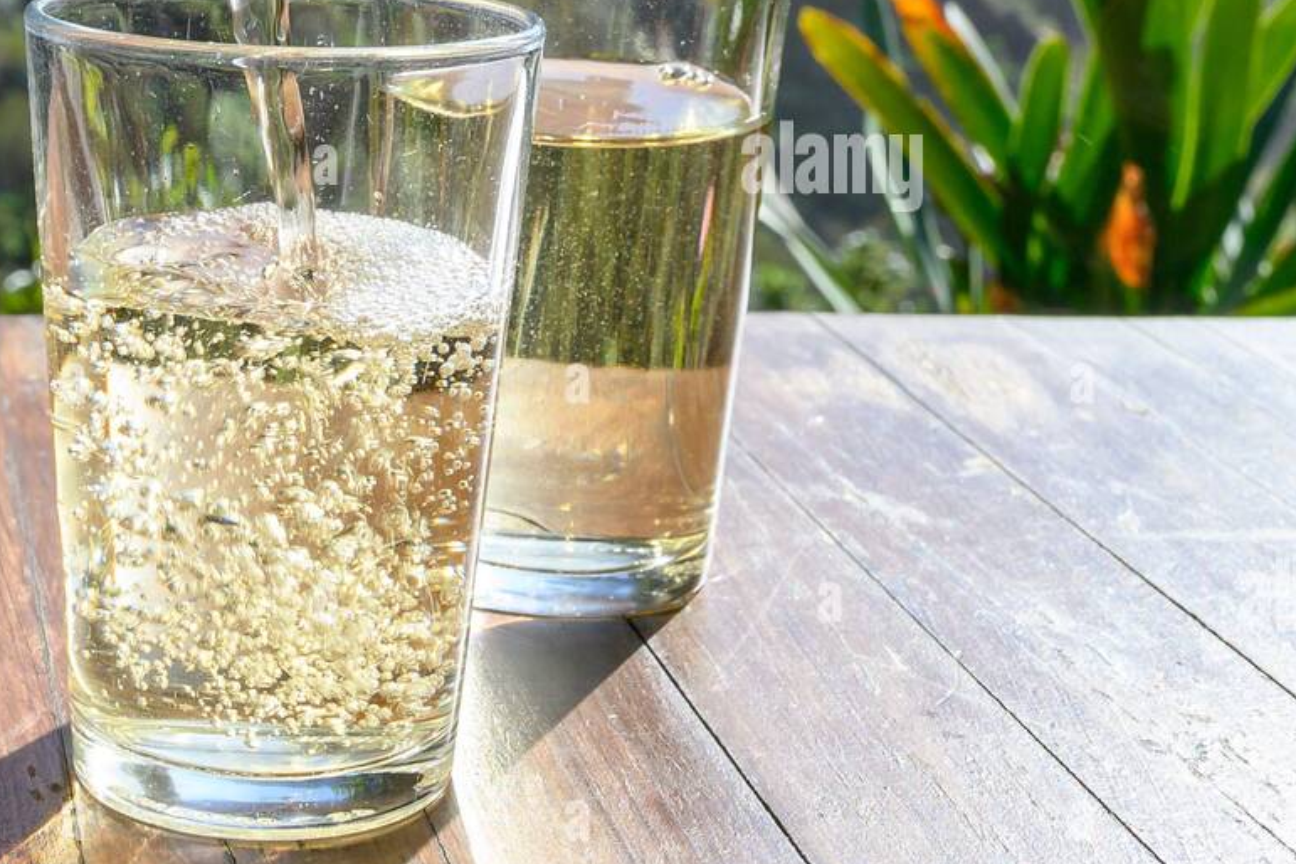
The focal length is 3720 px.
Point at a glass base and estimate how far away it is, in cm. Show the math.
Location: (259, 785)
Edge pixels: (76, 777), (441, 795)
Size in the image = sqrt((441 - 76)^2 + (795 - 777)^2) = 365 px
True size ≈ 5.5 cm
Depth = focal length * true size / size in the image = 3720 * 5.5 / 365 = 56.1 cm
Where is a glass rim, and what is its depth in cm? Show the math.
Location: (279, 54)
Edge pixels: (22, 17), (542, 31)
Size in the image = sqrt((542 - 22)^2 + (31 - 17)^2) = 520 px
True size ≈ 7.5 cm
Depth = focal length * true size / size in the image = 3720 * 7.5 / 520 = 53.7 cm
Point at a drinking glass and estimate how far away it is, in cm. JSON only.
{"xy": [273, 387], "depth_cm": 53.5}
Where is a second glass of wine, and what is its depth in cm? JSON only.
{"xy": [621, 244], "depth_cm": 63.5}
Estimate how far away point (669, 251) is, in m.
0.638
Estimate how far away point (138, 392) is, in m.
0.539
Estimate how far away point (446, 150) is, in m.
0.541
